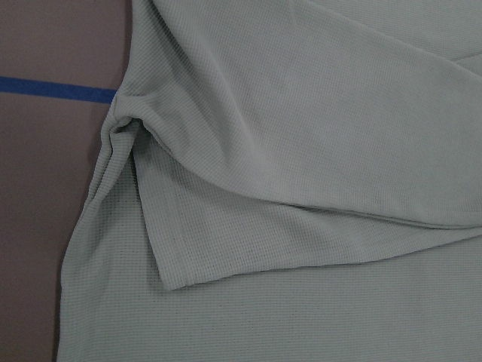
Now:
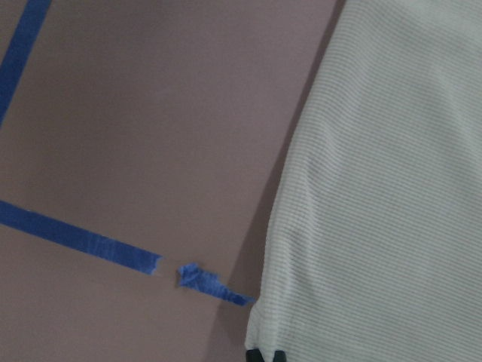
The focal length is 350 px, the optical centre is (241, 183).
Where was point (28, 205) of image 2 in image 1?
out of view
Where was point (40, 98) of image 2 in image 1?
out of view
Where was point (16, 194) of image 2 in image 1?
out of view
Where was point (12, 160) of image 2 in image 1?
out of view
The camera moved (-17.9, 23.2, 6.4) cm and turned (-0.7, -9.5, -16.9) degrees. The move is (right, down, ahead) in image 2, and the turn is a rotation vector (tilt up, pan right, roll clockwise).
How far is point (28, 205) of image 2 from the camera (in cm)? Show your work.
Match in image 1: out of view, so can't triangulate
Estimated depth: about 15.8 cm
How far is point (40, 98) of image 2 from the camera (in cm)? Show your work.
Match in image 1: out of view, so can't triangulate
Estimated depth: about 15.8 cm
